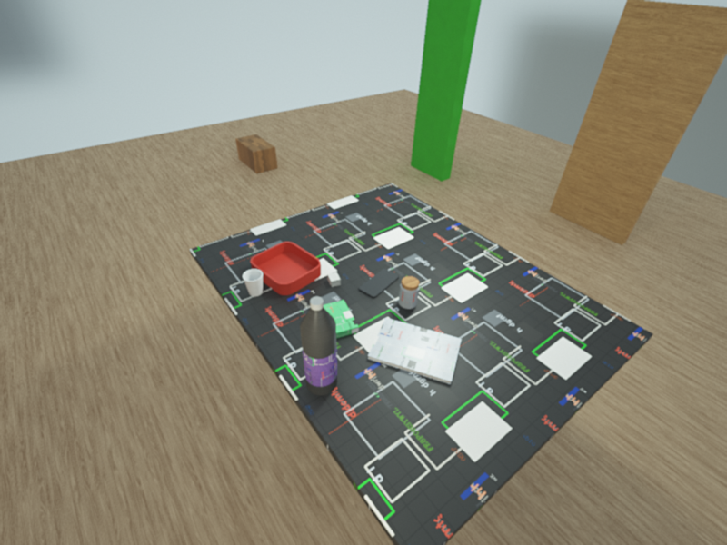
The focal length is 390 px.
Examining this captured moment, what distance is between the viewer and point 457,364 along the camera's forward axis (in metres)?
1.17

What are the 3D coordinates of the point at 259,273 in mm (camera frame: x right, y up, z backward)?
(-363, -5, -1375)

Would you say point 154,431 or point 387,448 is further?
point 154,431

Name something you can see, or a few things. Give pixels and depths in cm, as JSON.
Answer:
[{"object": "bin", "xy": [287, 267], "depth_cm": 150.8}, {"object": "bottle", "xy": [319, 349], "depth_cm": 95.8}, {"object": "book", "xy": [416, 350], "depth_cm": 119.3}, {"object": "cup", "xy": [253, 285], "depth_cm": 134.2}]

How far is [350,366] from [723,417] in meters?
2.06

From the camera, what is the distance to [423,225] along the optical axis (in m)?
1.78

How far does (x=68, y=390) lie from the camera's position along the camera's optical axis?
1.99 m

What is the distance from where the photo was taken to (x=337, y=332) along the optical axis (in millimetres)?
1226

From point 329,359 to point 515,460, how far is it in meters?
0.51

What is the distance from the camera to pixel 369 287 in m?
1.42

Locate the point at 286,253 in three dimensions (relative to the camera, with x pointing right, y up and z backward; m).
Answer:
(-0.307, 0.075, -1.576)

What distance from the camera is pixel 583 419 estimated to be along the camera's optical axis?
1.94m

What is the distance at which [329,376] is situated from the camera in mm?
1039

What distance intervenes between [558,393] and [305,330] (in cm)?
73.1

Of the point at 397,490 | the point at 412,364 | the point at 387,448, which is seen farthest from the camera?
the point at 412,364

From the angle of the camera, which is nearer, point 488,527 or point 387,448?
point 387,448

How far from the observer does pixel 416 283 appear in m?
1.30

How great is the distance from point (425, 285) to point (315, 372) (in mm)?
598
